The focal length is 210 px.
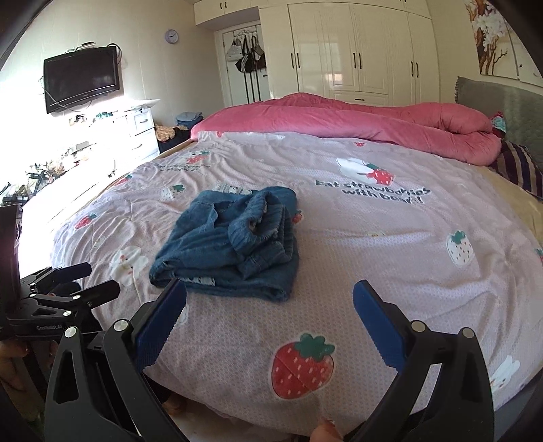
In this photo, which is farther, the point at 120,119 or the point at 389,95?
the point at 389,95

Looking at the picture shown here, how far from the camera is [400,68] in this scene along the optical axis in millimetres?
1679

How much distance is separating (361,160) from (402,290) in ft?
1.347

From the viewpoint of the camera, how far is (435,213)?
0.295 m

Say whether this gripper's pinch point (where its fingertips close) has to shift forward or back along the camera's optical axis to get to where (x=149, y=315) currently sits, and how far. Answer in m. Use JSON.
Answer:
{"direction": "back", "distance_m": 0.058}

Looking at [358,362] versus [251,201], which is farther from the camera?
[251,201]

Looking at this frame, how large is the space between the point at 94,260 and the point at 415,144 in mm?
1016

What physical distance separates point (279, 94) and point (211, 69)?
131.9 cm

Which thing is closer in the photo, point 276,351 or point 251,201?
point 276,351

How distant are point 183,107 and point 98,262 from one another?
2694 millimetres

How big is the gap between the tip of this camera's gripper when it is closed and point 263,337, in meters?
0.093

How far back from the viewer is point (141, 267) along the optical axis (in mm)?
277

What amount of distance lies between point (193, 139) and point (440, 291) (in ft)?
3.938

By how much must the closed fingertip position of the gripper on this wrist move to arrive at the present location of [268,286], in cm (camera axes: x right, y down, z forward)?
(-0.2, 3.0, 8.8)

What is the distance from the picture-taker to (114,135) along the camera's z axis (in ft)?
3.853

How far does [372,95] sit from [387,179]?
2481mm

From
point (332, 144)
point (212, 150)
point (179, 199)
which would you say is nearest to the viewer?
point (179, 199)

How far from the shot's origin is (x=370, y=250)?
25.8cm

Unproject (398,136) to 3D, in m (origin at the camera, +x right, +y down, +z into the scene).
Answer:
(0.486, -0.330, 0.623)

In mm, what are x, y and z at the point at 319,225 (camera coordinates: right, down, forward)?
(78, 2, 318)

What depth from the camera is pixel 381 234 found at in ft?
0.921

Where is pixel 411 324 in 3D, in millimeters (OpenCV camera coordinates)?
(57, 40, 63)

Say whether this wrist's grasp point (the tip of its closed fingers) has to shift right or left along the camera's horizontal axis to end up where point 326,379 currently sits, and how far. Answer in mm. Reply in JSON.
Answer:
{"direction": "right", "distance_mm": 50}

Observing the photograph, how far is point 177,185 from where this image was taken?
510mm

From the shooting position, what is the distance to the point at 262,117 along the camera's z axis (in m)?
0.846

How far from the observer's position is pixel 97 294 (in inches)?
4.95

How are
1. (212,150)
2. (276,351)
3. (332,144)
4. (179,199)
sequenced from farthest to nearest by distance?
(212,150) > (332,144) > (179,199) > (276,351)
